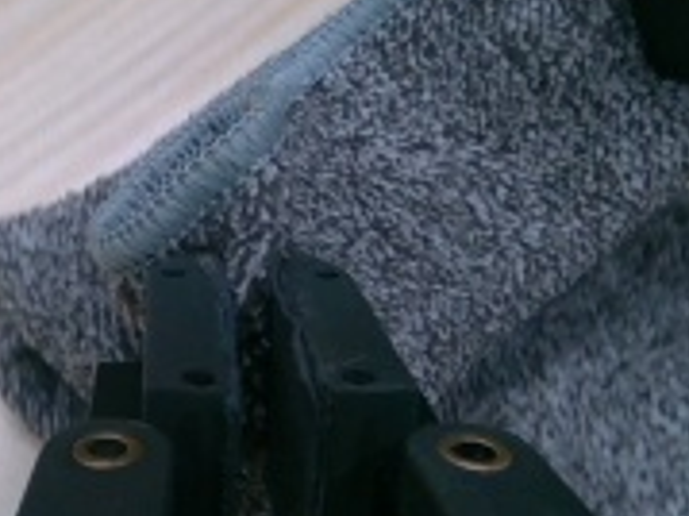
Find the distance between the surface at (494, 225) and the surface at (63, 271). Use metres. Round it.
0.07 m

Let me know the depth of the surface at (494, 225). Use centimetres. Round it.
14 cm

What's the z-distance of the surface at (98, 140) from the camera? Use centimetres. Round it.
19 cm

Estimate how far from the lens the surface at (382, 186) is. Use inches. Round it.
5 in

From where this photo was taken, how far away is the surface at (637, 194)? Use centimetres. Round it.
15 cm

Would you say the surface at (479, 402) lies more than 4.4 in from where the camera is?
yes

